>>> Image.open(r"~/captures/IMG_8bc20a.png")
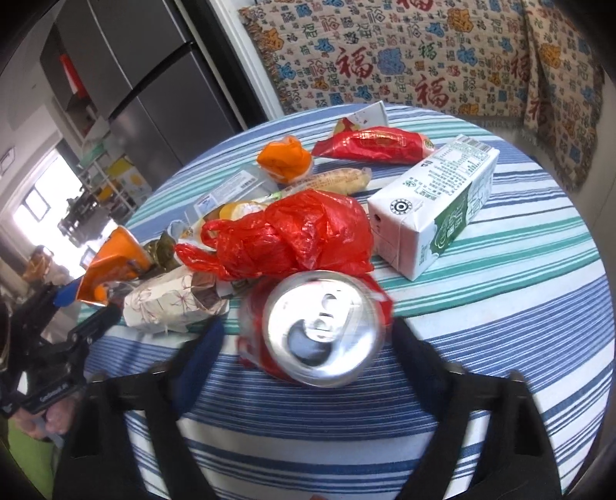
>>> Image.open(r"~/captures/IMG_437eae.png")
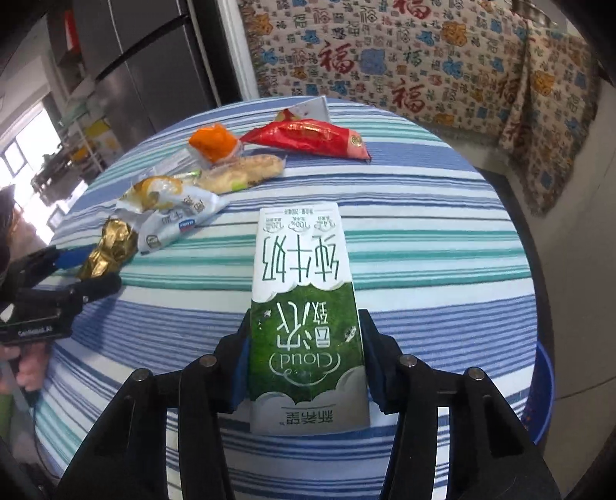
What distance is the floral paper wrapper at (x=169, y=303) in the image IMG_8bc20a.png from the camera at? Roughly 133 millimetres
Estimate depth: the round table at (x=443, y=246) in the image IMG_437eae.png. Roughly 154 millimetres
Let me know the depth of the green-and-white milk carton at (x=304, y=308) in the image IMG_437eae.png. Roughly 103 millimetres
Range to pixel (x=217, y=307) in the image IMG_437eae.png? Roughly 145 millimetres
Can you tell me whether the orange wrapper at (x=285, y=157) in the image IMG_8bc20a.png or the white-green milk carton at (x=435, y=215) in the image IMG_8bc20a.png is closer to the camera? The white-green milk carton
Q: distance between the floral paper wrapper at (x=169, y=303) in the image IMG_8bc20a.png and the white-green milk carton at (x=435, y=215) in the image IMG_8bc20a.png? Roughly 164 millimetres
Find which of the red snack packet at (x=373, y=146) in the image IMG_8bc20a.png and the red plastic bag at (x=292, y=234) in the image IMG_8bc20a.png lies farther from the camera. The red snack packet
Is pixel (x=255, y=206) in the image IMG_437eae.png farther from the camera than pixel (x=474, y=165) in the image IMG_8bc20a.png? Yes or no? Yes
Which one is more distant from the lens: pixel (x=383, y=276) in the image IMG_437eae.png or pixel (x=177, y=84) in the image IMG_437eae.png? Pixel (x=177, y=84) in the image IMG_437eae.png
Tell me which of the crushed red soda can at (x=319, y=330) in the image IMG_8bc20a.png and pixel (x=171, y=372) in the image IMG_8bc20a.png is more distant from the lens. The crushed red soda can at (x=319, y=330) in the image IMG_8bc20a.png
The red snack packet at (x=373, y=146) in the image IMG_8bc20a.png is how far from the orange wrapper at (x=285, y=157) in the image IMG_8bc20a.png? Roughly 86 millimetres
